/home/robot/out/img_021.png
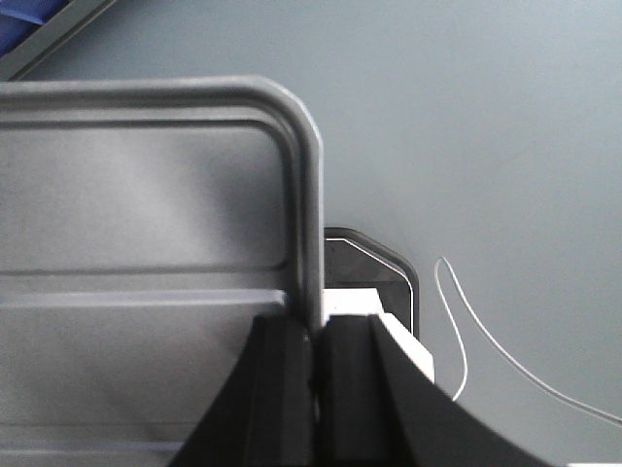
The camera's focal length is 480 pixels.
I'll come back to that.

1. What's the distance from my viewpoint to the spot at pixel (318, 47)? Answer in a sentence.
The distance between the lens and the spot at pixel (318, 47) is 93.1 cm.
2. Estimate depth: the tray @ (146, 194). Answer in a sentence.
Judging by eye, the tray @ (146, 194) is 11.6 cm from the camera.
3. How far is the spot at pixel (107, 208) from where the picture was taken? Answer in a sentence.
The spot at pixel (107, 208) lies at roughly 11.8 cm from the camera.
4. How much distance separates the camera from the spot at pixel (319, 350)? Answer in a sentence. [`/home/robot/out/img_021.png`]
The estimated depth of the spot at pixel (319, 350) from the camera is 10.3 cm.
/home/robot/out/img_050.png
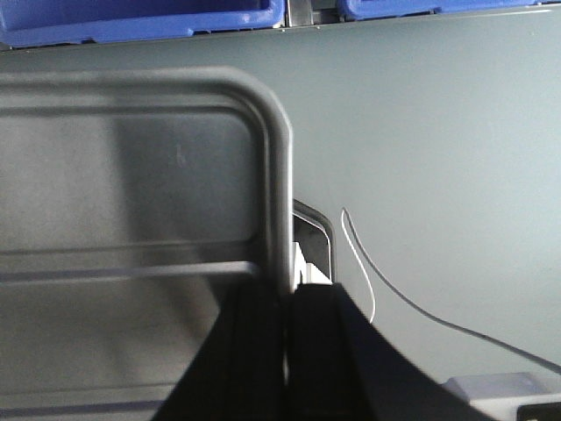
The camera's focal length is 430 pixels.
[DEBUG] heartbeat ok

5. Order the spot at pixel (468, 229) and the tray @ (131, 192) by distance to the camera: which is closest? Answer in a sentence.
In this photo, of the spot at pixel (468, 229) and the tray @ (131, 192), the one closer to the camera is the tray @ (131, 192).
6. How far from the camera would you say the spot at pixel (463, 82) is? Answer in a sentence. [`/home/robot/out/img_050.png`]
In camera coordinates, the spot at pixel (463, 82) has a depth of 93.5 cm.
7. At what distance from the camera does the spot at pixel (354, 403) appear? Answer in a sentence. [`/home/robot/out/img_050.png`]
The distance between the lens and the spot at pixel (354, 403) is 7.6 cm.
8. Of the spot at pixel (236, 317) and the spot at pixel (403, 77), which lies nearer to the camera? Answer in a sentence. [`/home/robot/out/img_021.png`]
Of the spot at pixel (236, 317) and the spot at pixel (403, 77), nearest the camera position is the spot at pixel (236, 317).
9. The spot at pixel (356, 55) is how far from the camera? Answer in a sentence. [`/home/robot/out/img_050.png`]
In camera coordinates, the spot at pixel (356, 55) has a depth of 92.9 cm.
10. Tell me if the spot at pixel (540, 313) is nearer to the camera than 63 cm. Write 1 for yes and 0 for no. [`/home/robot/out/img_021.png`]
0
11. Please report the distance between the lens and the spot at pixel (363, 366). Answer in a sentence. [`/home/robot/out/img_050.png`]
The camera sees the spot at pixel (363, 366) at a depth of 8.0 cm.
